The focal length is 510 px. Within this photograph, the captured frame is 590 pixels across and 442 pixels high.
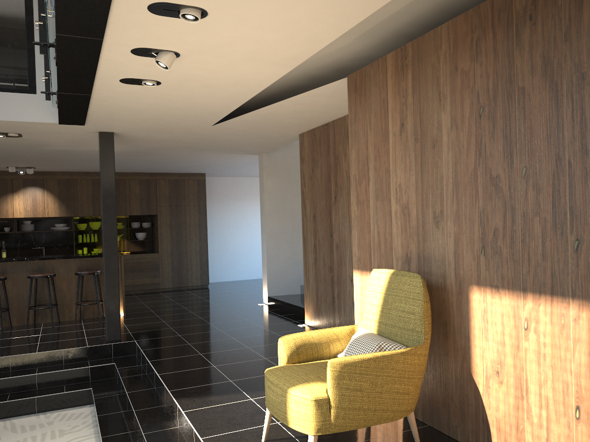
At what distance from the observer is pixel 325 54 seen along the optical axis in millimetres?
4778

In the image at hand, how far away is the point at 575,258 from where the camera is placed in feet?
8.18

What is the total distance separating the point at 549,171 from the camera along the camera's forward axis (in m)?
2.61

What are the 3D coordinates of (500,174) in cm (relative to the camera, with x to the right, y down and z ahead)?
(117, -31, 290)

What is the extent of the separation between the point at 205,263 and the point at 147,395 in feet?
23.6

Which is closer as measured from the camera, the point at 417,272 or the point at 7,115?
the point at 417,272

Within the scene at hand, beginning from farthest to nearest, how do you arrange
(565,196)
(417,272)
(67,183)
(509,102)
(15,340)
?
1. (67,183)
2. (15,340)
3. (417,272)
4. (509,102)
5. (565,196)

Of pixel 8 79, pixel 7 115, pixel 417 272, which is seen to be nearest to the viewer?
pixel 417 272

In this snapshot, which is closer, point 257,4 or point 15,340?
point 257,4

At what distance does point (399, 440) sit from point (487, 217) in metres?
1.55

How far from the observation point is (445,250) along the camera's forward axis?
11.0 feet

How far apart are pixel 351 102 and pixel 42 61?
380cm

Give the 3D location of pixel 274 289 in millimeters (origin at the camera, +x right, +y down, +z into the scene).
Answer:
(-366, 1095, 9130)

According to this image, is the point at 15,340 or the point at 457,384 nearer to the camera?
the point at 457,384

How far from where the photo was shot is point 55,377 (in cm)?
591

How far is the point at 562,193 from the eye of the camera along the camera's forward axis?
255 cm

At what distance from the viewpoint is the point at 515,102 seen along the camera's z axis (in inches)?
110

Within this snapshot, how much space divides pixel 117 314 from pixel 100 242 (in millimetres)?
5367

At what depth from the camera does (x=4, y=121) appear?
573cm

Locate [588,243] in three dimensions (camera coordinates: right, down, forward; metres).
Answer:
(1.40, 0.07, 2.43)

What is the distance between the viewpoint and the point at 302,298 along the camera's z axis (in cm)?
865

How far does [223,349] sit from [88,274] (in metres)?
3.12

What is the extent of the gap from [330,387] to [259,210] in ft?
35.6
